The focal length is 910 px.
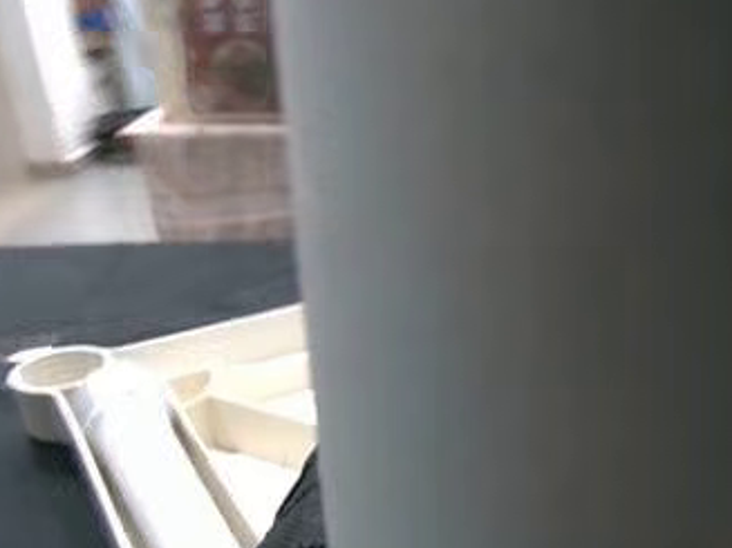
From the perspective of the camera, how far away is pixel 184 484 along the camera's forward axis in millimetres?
389

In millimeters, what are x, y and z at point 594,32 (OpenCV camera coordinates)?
(10, -11, 41)

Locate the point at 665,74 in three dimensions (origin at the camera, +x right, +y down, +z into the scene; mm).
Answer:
(13, -9, 40)

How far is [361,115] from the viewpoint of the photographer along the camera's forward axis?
4.8cm

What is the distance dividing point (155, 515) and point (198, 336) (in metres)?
0.14

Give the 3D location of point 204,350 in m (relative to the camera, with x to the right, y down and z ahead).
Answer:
(-0.084, 0.041, 0.496)

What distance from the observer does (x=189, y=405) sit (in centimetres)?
44.6

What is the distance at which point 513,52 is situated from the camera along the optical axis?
42 mm

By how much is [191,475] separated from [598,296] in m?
0.37

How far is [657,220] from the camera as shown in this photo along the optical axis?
42 millimetres

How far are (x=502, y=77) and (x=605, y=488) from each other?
2.2 centimetres

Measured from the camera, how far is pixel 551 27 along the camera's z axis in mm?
41

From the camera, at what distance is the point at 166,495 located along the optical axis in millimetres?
383

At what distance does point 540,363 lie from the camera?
1.80 inches

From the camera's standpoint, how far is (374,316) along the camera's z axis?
5.1 cm
